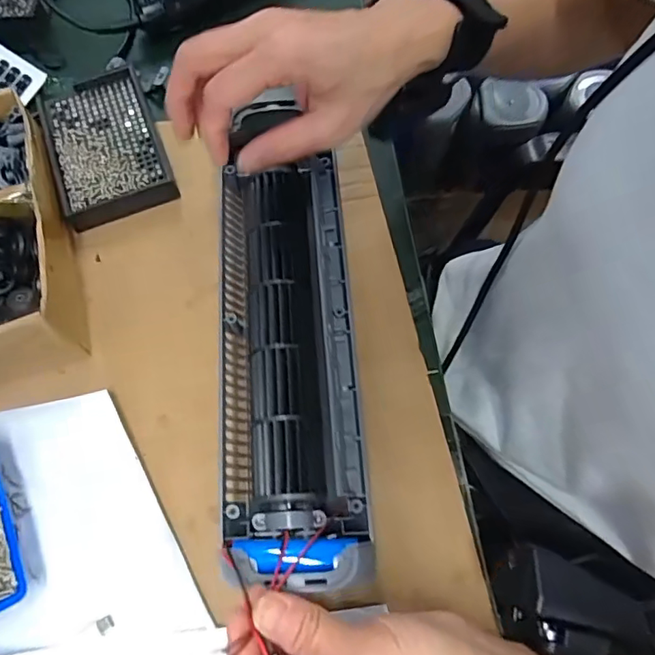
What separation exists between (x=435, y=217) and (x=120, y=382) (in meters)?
0.459

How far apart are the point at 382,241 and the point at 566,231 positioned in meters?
0.159

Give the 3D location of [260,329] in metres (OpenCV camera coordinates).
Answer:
(-0.042, 0.001, 0.321)

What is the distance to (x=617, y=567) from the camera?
1.199 ft

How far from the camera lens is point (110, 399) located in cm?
34.8

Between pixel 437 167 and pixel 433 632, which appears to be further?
pixel 437 167

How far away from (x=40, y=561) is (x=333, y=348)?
0.751 ft

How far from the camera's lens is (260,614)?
22.6cm

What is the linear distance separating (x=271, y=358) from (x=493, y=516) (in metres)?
0.207

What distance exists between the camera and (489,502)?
15.30 inches

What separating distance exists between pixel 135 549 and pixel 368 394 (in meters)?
0.183

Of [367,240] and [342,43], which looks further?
[367,240]

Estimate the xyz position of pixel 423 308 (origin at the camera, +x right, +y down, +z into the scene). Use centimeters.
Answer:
(7.0, -1.4, 39.0)

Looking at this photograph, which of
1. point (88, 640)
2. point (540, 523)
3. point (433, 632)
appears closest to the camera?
point (433, 632)

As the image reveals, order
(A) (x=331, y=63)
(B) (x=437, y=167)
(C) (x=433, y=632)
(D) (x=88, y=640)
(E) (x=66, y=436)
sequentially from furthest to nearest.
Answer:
(B) (x=437, y=167), (E) (x=66, y=436), (D) (x=88, y=640), (A) (x=331, y=63), (C) (x=433, y=632)

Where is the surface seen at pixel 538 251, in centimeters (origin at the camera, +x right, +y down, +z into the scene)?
(11.8, -4.3, 30.1)

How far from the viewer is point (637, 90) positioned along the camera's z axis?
24.3 centimetres

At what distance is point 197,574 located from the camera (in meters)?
0.319

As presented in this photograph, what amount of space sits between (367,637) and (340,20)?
0.306 meters

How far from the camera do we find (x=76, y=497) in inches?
13.00

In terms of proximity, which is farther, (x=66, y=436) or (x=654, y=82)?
(x=66, y=436)

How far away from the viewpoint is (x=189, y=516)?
332 mm

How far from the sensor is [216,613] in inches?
12.05
